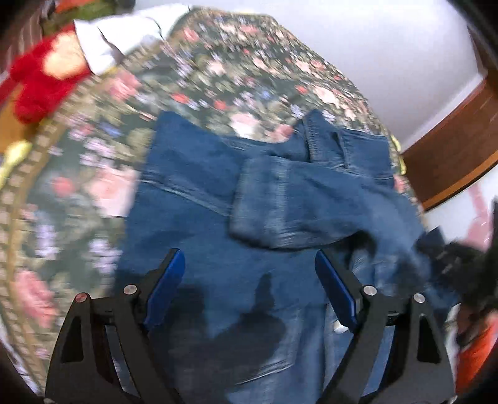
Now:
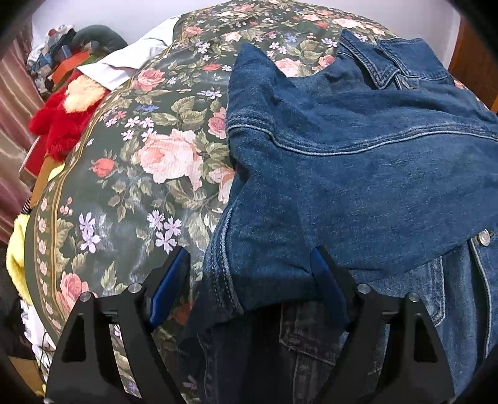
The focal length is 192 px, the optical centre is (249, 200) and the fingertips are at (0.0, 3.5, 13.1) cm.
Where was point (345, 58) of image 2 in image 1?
[298, 138]
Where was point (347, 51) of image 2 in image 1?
[303, 132]
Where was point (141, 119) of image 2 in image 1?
[100, 143]
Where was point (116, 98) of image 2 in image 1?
[88, 98]
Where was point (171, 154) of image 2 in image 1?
[118, 193]
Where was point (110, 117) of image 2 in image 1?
[75, 126]
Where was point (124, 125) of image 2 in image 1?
[84, 144]
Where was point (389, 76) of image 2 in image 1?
[329, 168]
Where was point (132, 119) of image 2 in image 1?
[92, 139]
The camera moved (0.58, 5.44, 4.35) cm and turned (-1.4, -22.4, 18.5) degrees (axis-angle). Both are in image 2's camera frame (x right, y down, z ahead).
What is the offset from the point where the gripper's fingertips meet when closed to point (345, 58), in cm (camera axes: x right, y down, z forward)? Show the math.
Same point in image 1: (298, 138)
Lens distortion: too large to triangulate
Estimated depth ~ 16.6 cm
Right of the camera ~ 12.0 cm
Down from the camera ~ -17.7 cm
Offset = (right, down, depth) - fingertips = (12.0, -17.7, 16.6) - (0.0, 3.5, 13.1) = (12.0, -21.2, 3.5) cm
Is that point where the fingertips would close? no
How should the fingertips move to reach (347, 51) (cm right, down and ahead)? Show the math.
Same point in image 1: (303, 132)
Lens distortion: too large to triangulate
Estimated depth ~ 16.4 cm
Right of the camera ~ 12.5 cm
Down from the camera ~ -19.1 cm
Offset = (right, down, depth) - fingertips = (12.5, -19.1, 16.4) - (0.0, 3.5, 13.1) = (12.5, -22.6, 3.3) cm
Is that point where the fingertips would close? no
